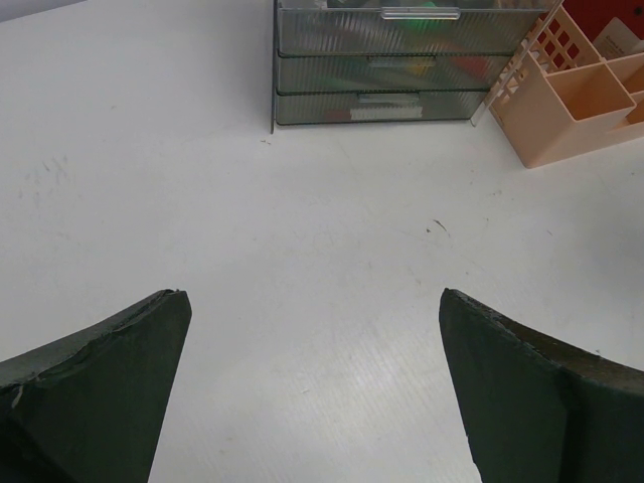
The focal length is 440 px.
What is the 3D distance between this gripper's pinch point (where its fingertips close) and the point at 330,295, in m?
0.286

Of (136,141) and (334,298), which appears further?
(136,141)

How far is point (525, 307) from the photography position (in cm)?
45.0

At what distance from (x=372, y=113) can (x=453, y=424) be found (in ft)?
1.105

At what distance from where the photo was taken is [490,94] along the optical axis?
0.504 meters

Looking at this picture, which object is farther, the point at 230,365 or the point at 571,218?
the point at 571,218

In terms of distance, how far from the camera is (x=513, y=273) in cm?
46.4

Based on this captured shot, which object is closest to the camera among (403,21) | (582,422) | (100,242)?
(582,422)

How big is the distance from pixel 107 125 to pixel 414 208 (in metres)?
0.353

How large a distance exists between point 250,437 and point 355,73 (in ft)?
1.172

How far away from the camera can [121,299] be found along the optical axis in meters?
0.408

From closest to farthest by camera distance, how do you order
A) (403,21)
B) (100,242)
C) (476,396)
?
(476,396) < (403,21) < (100,242)

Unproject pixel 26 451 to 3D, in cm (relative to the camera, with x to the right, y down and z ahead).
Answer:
(-4.7, 3.3, 6.7)

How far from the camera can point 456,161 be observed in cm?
51.4

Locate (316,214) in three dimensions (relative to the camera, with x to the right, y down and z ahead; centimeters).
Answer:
(-0.6, -2.8, 46.6)

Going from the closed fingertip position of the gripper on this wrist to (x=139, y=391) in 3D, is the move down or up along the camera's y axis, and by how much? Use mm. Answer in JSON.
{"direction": "down", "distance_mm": 18}

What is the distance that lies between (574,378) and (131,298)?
40.4 cm

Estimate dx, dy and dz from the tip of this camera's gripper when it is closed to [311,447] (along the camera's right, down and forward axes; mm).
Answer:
(-6, 159, 228)

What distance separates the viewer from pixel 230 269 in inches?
16.99

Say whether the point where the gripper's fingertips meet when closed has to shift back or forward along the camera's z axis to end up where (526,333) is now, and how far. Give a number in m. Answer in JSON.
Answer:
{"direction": "back", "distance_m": 0.047}

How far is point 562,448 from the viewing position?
0.074 m

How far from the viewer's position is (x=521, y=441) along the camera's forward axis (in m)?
0.089

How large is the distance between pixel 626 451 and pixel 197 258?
0.408m

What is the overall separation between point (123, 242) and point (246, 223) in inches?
4.82

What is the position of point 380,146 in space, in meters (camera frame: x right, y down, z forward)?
(0.068, -0.110, 0.511)

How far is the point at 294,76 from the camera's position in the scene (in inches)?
17.09

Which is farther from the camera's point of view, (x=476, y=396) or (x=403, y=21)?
(x=403, y=21)
